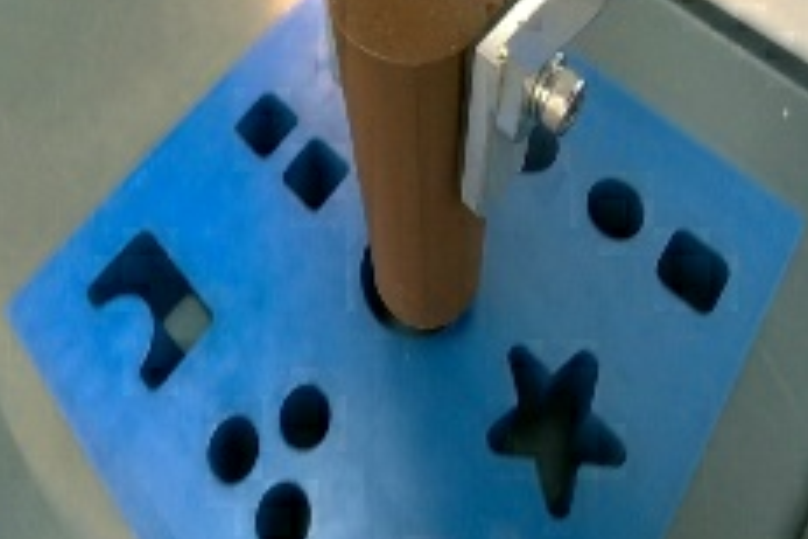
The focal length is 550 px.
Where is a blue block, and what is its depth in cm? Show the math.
Pixel: (641, 334)
Edge pixels: (89, 222), (680, 495)
Apparent size = sqrt((680 - 89)^2 + (495 - 222)^2) = 651 px
Physical size ≈ 24.0 cm
Distance from the camera = focal length * physical size / apparent size = 550 * 24.0 / 651 = 20.3 cm
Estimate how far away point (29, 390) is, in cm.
26.0
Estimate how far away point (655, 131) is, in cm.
23.1
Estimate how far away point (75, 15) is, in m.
0.366
